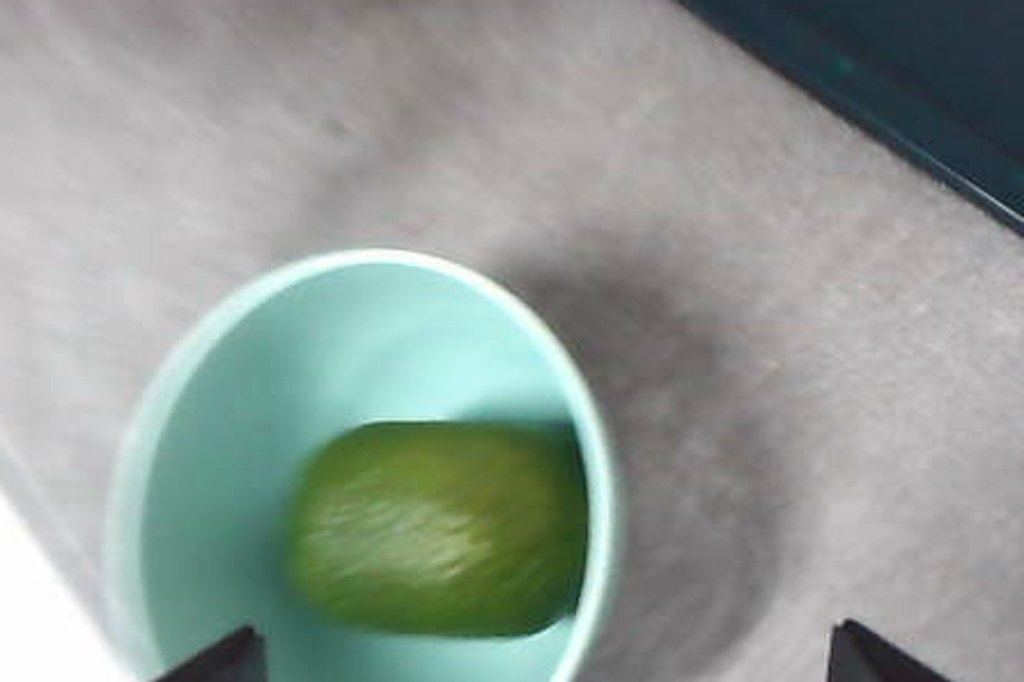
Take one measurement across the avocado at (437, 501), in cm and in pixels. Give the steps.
Physical span ≈ 4.7 cm
Endpoints: (437, 421), (437, 634)
Apparent span = 634 - 421 = 213 px
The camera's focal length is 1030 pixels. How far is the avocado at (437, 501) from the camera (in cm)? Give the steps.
Distance = focal length · physical span / apparent span = 1030 · 4.7 / 213 = 22.7 cm
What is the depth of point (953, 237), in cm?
23.5
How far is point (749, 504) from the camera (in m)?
0.24
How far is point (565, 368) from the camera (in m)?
0.21
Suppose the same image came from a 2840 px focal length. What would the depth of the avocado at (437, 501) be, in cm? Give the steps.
Distance = focal length · physical span / apparent span = 2840 · 4.7 / 213 = 62.7 cm
